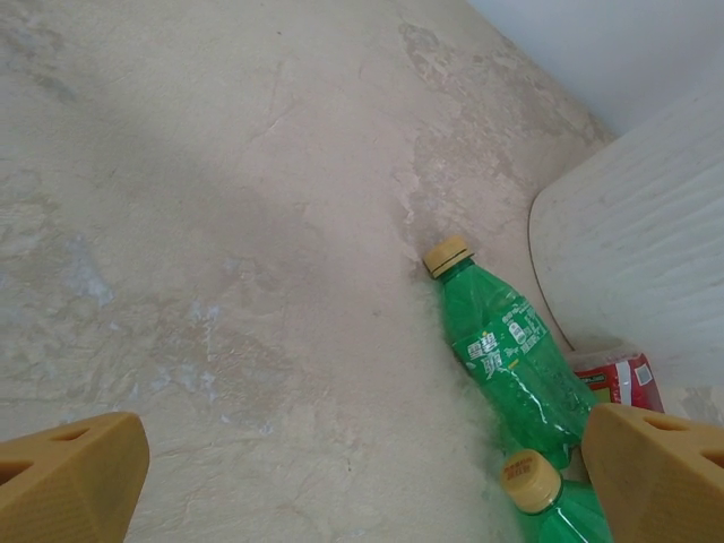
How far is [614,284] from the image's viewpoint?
33.1 centimetres

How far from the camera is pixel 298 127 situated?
297 mm

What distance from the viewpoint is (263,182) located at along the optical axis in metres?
0.265

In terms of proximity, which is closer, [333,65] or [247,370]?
[247,370]

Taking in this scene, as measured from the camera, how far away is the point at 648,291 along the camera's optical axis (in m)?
0.313

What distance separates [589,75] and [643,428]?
0.639 metres

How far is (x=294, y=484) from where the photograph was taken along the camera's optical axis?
0.691 feet

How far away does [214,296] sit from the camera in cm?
22.3

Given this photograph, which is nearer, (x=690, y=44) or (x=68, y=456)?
(x=68, y=456)

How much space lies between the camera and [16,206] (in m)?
0.189

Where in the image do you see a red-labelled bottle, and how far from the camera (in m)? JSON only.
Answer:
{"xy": [617, 375], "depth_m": 0.301}

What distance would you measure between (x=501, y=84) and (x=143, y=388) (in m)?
0.472

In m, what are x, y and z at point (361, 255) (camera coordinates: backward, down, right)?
(-0.287, -0.009, 0.003)

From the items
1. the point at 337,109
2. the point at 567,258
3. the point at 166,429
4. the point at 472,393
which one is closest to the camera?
the point at 166,429

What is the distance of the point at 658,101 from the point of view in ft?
1.955

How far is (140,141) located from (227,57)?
0.094 metres

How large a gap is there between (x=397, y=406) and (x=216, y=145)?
18.6cm

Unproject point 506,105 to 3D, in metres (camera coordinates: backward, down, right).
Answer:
(-0.479, -0.178, 0.162)
